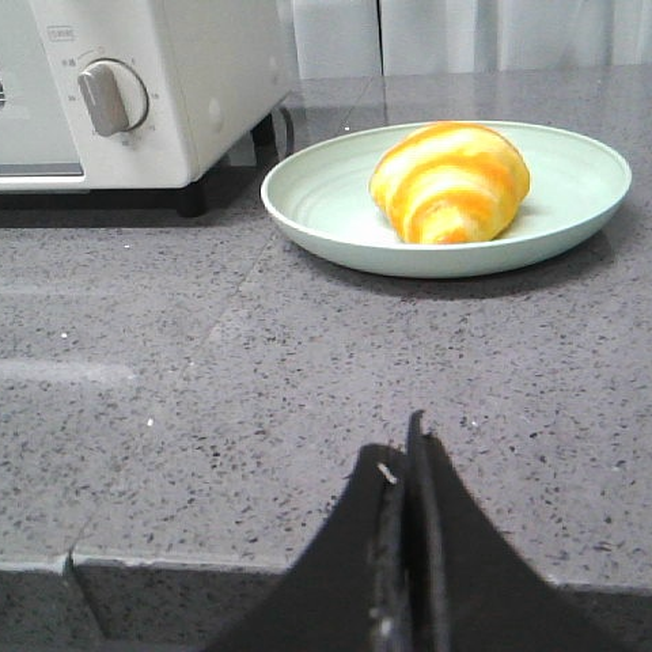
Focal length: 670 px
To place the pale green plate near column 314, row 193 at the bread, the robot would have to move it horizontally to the right in the image.
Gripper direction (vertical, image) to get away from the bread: down.
